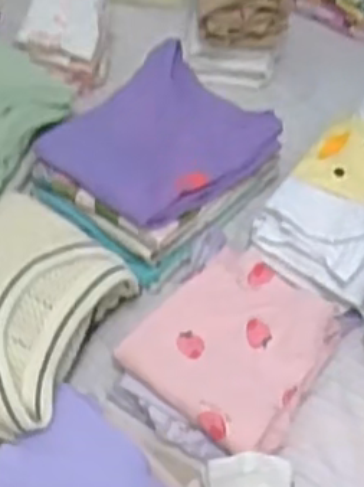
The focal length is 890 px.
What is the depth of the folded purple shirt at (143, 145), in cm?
90.8
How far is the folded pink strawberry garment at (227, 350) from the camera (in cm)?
81.3
